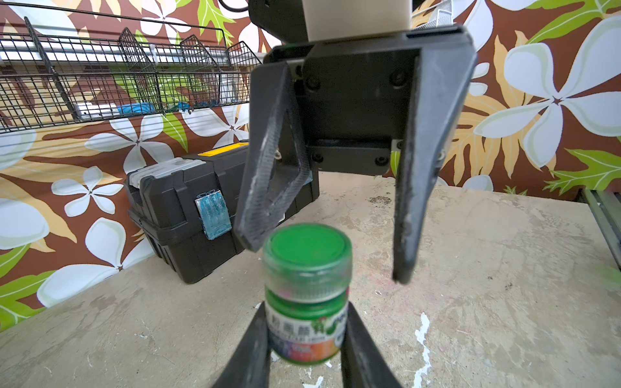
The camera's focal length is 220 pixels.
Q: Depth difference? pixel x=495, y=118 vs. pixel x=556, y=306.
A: Around 0.286 m, I think.
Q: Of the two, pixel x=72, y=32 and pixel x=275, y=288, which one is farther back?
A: Farther: pixel x=72, y=32
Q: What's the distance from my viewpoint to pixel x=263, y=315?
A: 0.088 m or so.
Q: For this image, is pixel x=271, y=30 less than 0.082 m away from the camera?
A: no
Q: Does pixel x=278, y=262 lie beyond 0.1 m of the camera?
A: no
